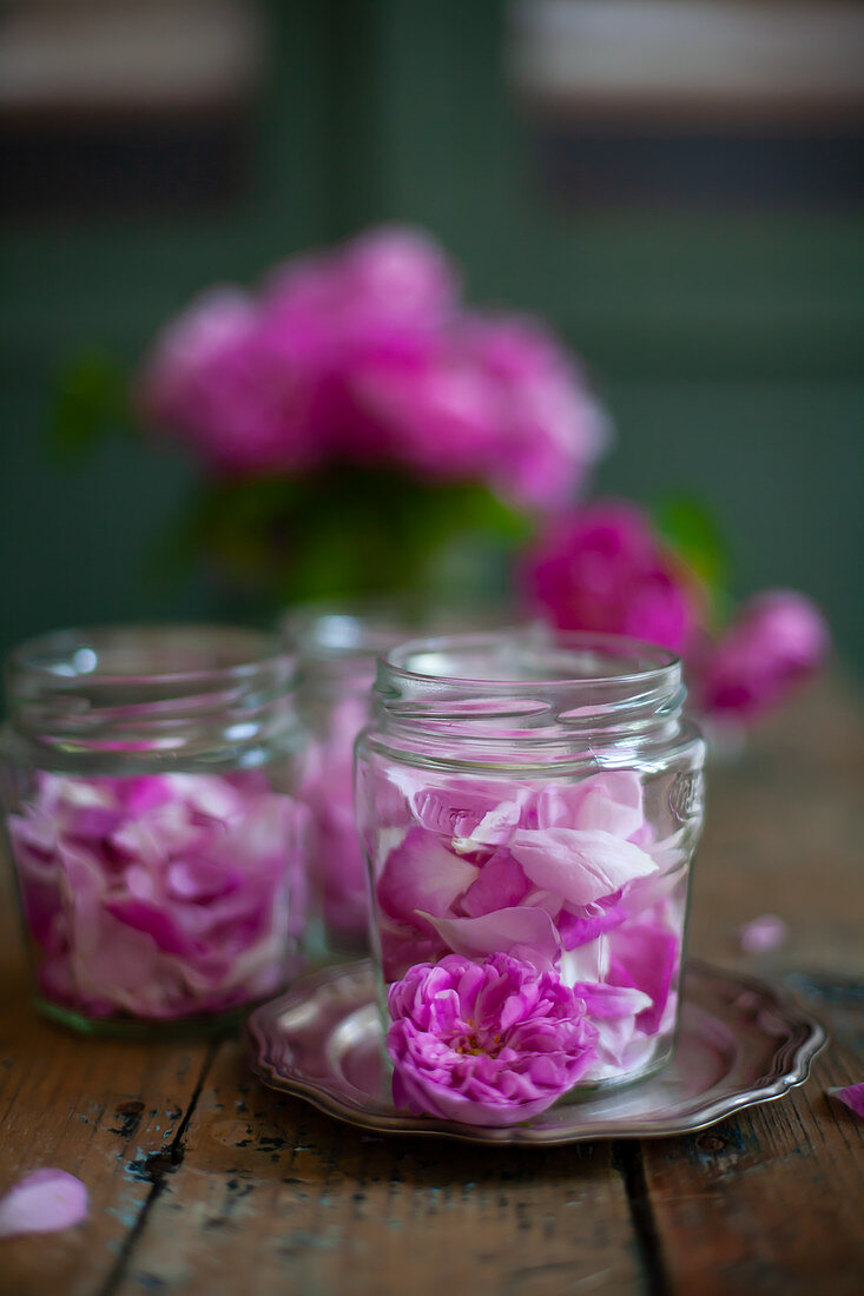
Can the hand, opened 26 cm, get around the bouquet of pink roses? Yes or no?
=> Yes
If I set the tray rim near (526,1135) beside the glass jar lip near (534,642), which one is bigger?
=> The tray rim
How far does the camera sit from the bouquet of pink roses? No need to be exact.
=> 67 cm
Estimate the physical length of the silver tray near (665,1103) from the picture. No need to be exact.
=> 13 cm
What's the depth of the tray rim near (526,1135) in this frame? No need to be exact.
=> 36 cm
